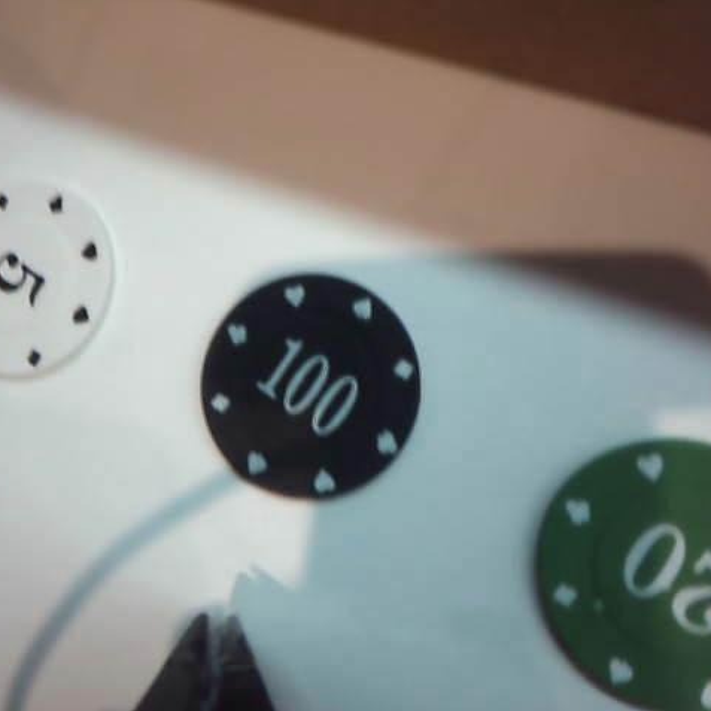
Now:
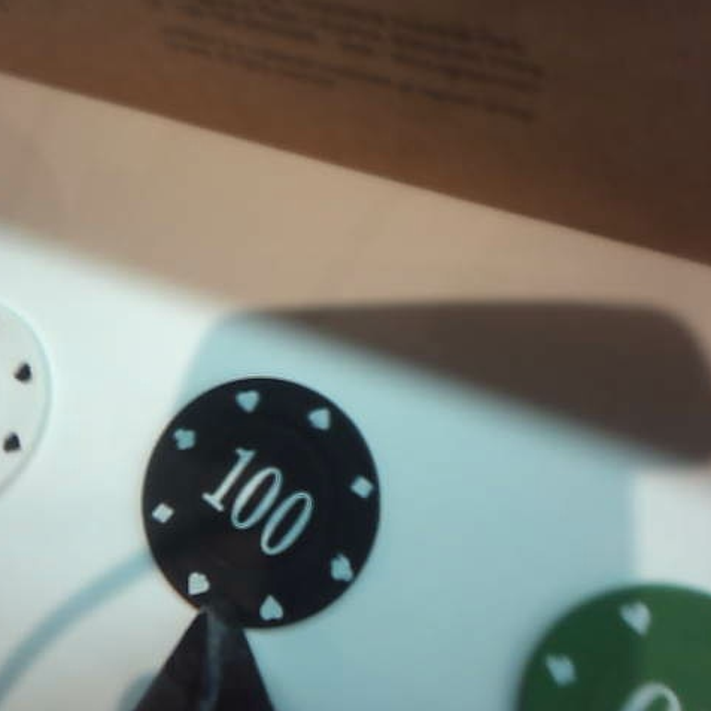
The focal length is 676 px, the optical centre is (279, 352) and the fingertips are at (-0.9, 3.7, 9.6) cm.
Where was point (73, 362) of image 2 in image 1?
[136, 246]
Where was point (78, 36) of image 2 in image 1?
out of view
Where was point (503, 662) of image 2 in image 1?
[524, 510]
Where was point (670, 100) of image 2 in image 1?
out of view
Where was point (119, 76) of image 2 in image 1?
out of view
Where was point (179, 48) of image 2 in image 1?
out of view
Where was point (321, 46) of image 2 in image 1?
out of view
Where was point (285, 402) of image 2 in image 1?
[330, 296]
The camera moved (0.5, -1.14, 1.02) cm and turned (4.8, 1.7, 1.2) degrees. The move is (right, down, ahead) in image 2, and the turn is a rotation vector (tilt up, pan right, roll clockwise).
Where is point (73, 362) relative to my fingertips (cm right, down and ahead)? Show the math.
In image 1: (136, 246)
Lens distortion: small
Corrected for the turn = (136, 246) rotated by (-4.8, -1.7, -1.2) degrees = (115, 306)
Shift in y = 306 - 362 = -56 px
Pixels from centre = 306 - 352 = -46 px
Depth = (focal length · move down - pixels from centre · move ahead) / shift = (676 · (-1.14) - (-46) · 1.02) / (-56) = (-770.64 - (-46.92)) / (-56) = -723.72 / (-56) = 12.9 cm
Right of the camera = (x - centre x) · depth / focal length = (73 - 279) · 12.9 / 676 = -3.9 cm
Down from the camera = (y - centre y) · depth / focal length = (362 - 352) · 12.9 / 676 = 0.2 cm
From the fingertips = (right, down, depth) - fingertips = (-3.9, 0.2, 12.9) - (-0.9, 3.7, 9.6) = (-3.0, -3.5, 3.3) cm
Between the fingers? no
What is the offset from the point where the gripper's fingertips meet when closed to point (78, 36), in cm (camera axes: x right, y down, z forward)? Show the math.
In image 1: out of view, so can't triangulate
Depth by eye ≈ 11.5 cm
Right of the camera = (x - centre x) · depth / focal length = (78 - 279) · 11.5 / 676 = -3.4 cm
Down from the camera = (y - centre y) · depth / focal length = (36 - 352) · 11.5 / 676 = -5.4 cm
From the fingertips = (right, down, depth) - fingertips = (-3.4, -5.4, 11.5) - (-0.9, 3.7, 9.6) = (-2.5, -9.1, 1.9) cm
Between the fingers? no
